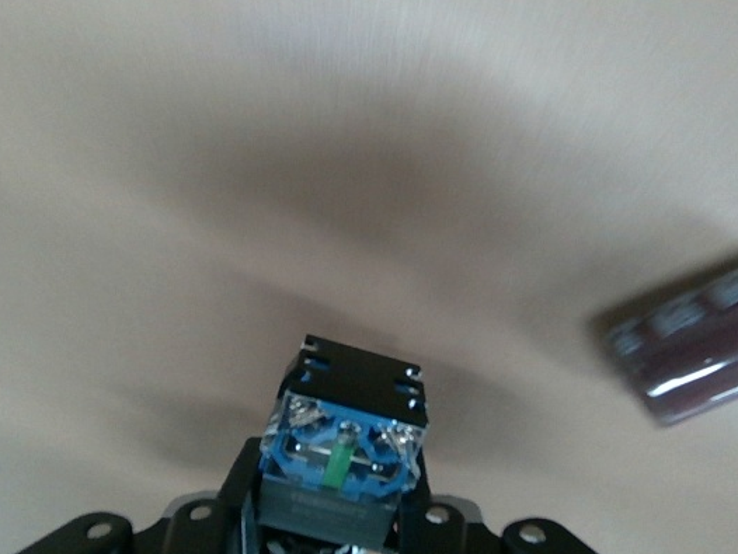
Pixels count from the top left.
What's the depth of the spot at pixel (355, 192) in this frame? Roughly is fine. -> I'd estimate 0.15 m.
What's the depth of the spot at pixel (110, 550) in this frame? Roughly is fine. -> I'd estimate 0.11 m.
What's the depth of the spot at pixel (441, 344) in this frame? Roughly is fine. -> I'd estimate 0.16 m.
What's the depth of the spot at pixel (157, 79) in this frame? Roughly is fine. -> I'd estimate 0.14 m.
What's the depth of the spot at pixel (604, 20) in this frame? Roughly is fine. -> I'd estimate 0.13 m.
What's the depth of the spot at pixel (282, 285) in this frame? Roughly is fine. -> I'd estimate 0.16 m.
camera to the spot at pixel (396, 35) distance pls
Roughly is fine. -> Roughly 0.14 m.
